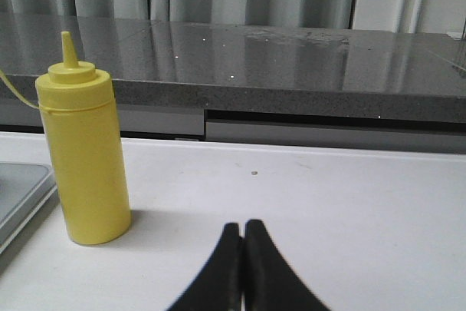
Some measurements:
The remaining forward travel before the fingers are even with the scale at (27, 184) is 26.6 cm.
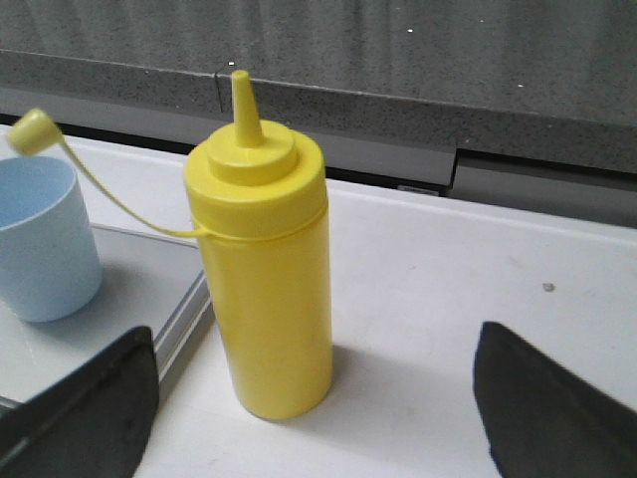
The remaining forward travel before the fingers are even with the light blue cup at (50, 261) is 15.1 cm.
